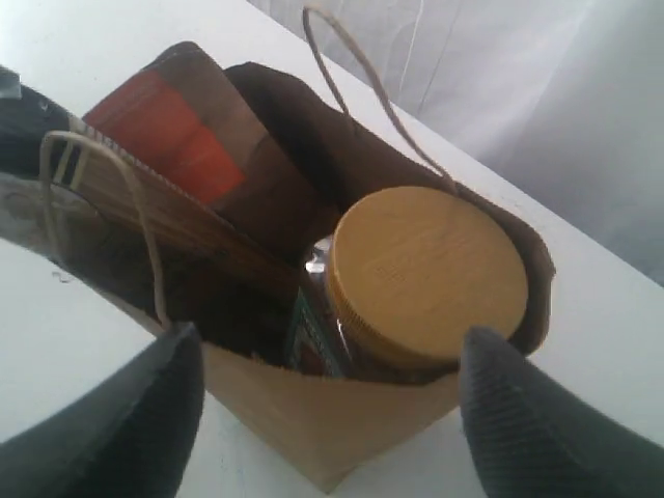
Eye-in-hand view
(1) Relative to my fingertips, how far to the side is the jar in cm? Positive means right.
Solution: 4.0
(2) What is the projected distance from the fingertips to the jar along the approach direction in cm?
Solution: 10.7
